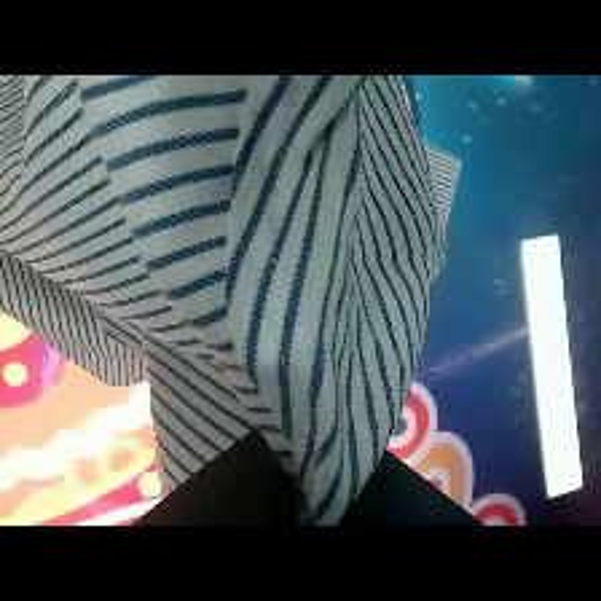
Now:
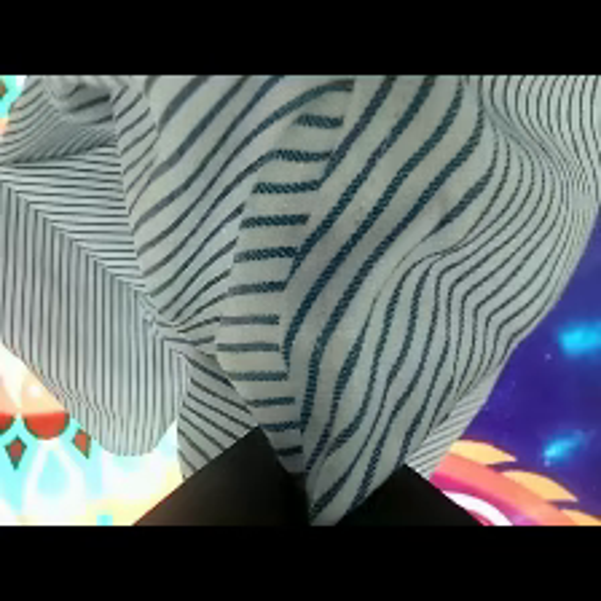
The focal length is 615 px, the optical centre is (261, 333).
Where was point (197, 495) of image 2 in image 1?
on the gripper
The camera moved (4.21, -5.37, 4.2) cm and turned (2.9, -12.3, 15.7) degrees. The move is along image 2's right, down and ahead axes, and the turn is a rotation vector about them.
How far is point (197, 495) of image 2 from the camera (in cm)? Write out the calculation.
Match in image 1: it moves with the camera, so can't triangulate
Depth ≈ 10.9 cm
